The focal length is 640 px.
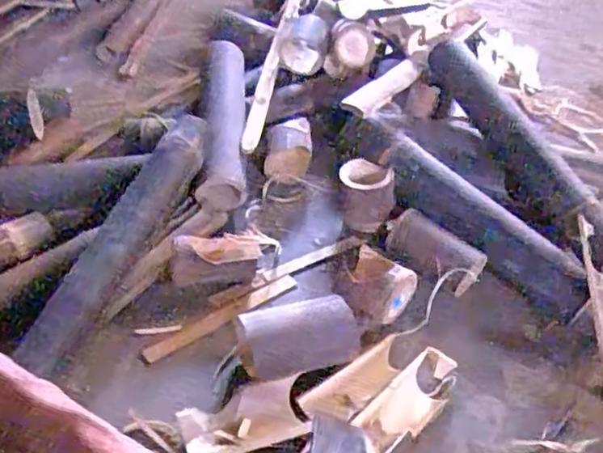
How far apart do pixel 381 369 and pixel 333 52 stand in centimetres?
62.7

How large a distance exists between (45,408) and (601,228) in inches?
30.63

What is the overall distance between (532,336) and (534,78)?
773 millimetres

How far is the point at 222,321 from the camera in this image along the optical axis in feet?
2.681

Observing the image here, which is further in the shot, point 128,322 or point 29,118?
point 29,118

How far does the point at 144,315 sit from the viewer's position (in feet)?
2.656

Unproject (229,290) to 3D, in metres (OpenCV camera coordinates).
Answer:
(-0.095, 0.084, 0.835)

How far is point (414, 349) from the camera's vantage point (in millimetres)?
800

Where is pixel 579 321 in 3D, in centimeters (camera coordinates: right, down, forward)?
(35.5, 12.1, 81.6)

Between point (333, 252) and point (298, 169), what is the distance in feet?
0.574

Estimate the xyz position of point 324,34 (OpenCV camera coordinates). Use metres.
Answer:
(0.042, -0.349, 1.160)

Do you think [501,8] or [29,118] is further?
[501,8]

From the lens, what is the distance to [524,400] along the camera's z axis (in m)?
0.771

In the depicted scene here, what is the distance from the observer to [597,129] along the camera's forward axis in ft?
4.113

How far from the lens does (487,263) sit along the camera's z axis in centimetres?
87.1

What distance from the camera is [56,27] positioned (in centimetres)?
127.5

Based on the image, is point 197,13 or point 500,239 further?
point 197,13

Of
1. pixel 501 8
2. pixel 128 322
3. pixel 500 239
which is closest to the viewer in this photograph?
pixel 128 322

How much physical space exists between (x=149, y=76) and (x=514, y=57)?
79.0cm

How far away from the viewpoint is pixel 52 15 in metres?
1.278

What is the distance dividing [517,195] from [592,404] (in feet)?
1.076

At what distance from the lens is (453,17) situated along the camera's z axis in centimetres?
145.5

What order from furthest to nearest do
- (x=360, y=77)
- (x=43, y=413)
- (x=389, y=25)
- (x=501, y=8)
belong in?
(x=501, y=8)
(x=389, y=25)
(x=360, y=77)
(x=43, y=413)
